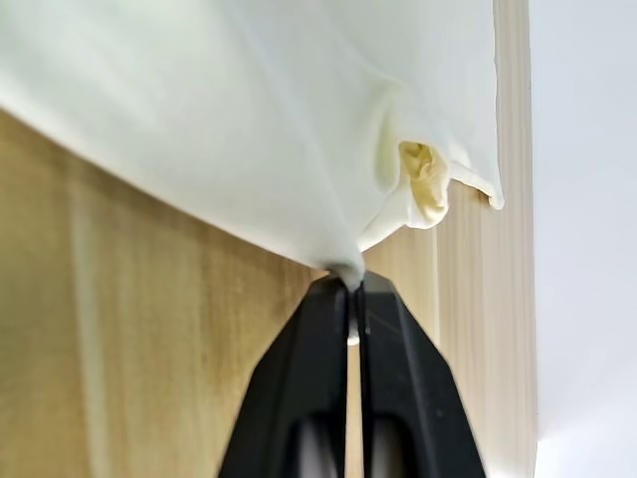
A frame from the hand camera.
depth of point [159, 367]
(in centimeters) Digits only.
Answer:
7.9
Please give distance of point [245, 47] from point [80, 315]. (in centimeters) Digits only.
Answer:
9.0
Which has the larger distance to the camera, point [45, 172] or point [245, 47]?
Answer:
point [245, 47]
